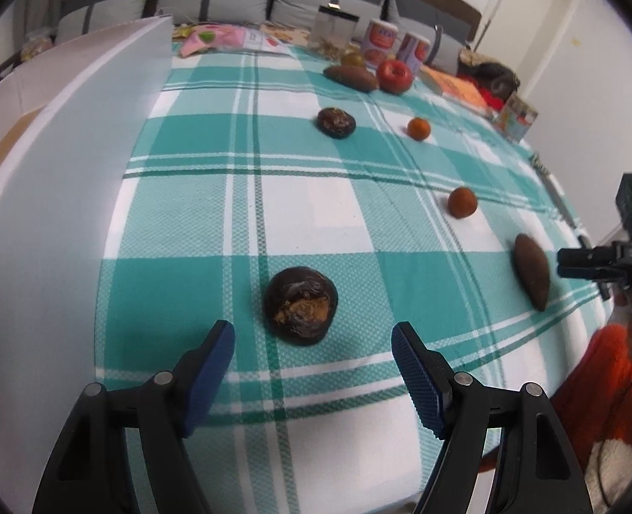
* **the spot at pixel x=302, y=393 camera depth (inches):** 5
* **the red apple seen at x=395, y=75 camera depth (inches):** 14
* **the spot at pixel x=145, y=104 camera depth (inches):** 8
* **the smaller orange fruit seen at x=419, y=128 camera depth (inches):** 12
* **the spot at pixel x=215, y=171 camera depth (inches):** 8
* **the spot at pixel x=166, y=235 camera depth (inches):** 6
